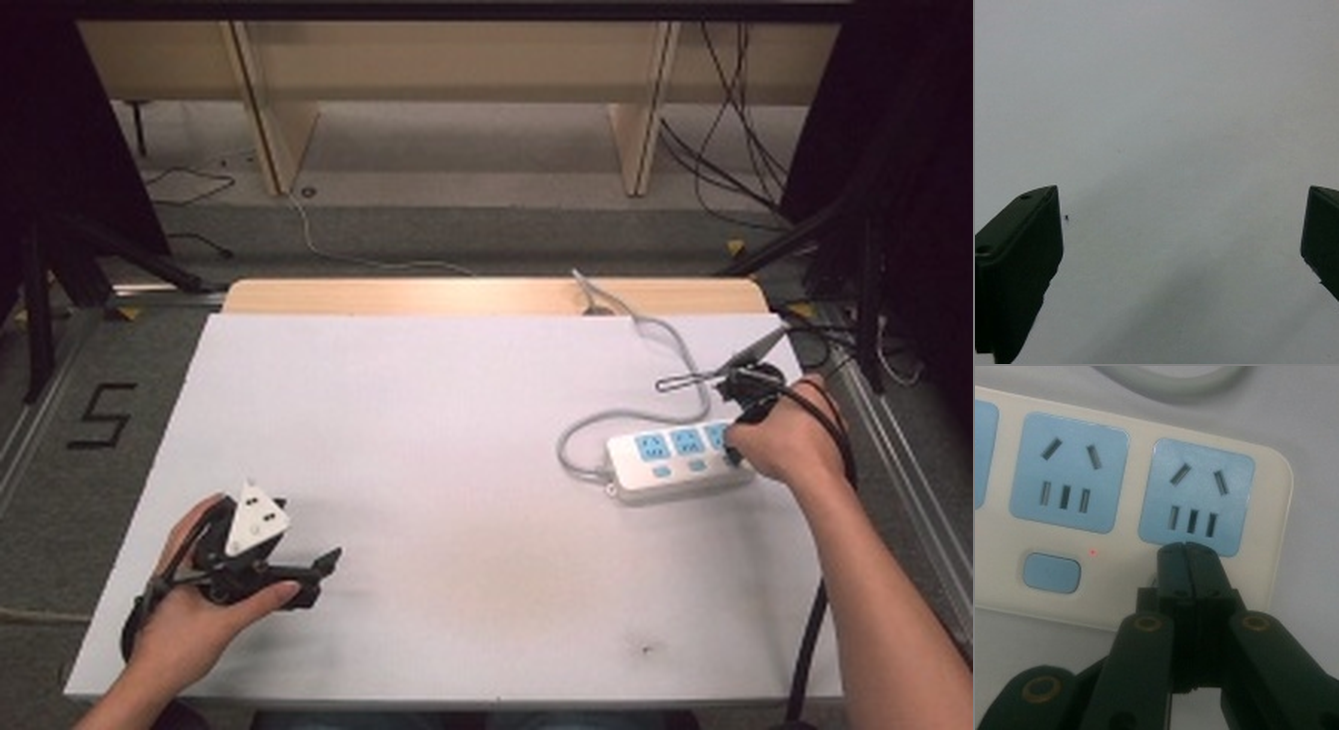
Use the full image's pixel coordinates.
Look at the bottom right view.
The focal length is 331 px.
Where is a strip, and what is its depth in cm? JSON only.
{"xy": [1062, 554], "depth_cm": 10.5}
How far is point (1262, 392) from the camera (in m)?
0.14
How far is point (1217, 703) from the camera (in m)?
0.14
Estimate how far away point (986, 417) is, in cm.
10.2
